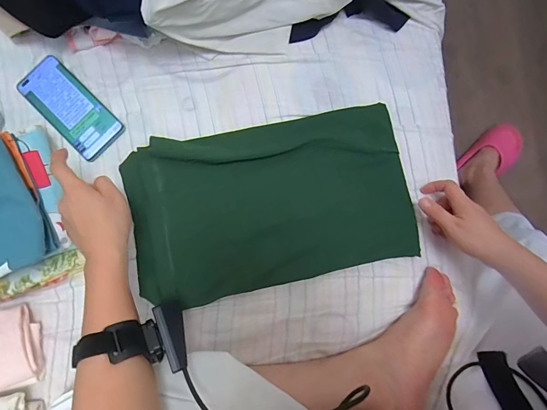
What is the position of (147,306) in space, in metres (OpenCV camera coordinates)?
(-0.174, 0.139, 0.474)

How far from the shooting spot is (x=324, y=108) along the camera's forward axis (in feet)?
1.677

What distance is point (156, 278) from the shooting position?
456 millimetres

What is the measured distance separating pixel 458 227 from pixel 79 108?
0.546 meters

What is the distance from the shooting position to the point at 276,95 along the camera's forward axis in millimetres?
513

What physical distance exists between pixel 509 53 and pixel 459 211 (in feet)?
2.944

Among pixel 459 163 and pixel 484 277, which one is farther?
pixel 459 163

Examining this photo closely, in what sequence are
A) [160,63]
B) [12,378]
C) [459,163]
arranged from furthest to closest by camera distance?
1. [459,163]
2. [160,63]
3. [12,378]

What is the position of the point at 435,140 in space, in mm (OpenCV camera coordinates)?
(242, -98, 527)

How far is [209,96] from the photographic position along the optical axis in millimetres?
513

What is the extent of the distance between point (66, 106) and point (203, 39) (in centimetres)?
22.4

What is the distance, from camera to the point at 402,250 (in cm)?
48.9

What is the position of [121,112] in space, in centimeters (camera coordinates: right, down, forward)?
(-22.3, -13.5, 50.5)

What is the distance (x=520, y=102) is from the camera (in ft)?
3.549

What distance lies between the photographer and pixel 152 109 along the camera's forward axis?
1.664 feet

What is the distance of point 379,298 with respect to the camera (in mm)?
502

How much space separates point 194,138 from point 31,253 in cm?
24.5

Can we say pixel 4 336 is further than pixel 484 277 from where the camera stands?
No

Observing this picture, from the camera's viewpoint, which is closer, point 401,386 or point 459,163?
point 401,386

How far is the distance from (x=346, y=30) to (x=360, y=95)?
0.324 feet

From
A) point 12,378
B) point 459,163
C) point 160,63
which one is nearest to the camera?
point 12,378

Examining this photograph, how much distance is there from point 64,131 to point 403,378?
57.5 centimetres

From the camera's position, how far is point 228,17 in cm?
46.1
